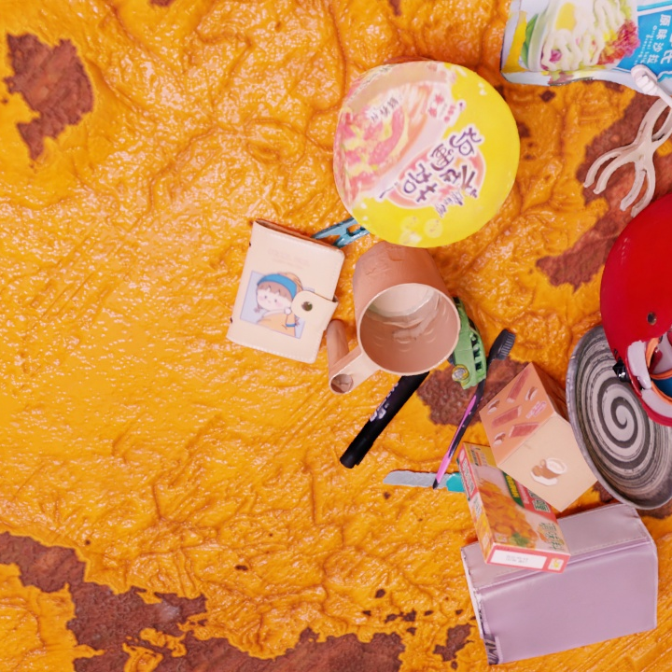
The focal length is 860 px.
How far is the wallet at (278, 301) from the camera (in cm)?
74.6
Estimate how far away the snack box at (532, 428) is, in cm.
83.2
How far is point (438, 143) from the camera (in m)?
0.609
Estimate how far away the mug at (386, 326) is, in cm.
73.4
